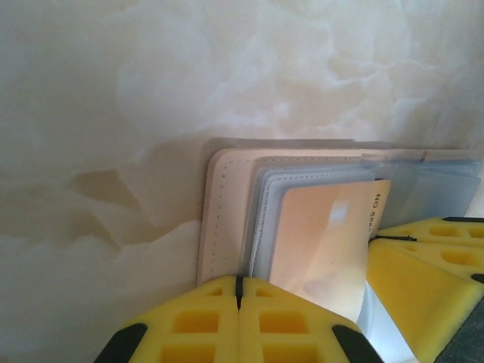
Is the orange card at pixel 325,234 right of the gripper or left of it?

right

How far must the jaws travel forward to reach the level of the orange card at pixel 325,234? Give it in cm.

1.3 centimetres

